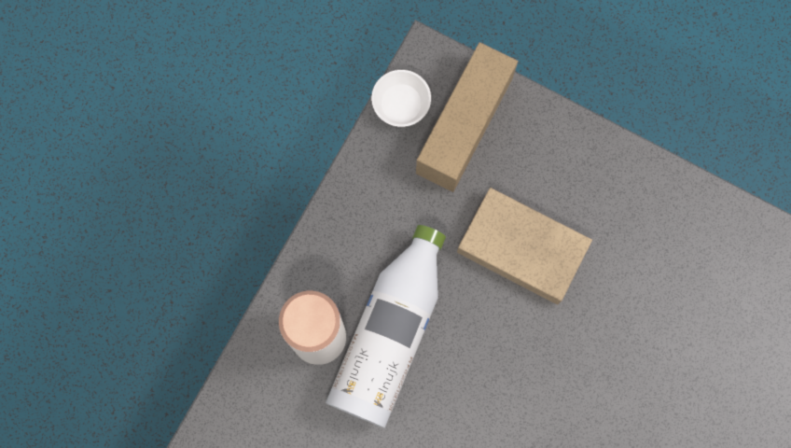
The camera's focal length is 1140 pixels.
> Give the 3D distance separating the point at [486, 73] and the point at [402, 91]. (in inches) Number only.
3.7
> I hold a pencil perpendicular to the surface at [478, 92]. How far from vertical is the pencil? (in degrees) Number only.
0
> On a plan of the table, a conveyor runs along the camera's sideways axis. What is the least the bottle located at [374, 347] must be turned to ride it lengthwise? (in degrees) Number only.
68
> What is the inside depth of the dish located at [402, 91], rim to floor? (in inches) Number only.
0.6
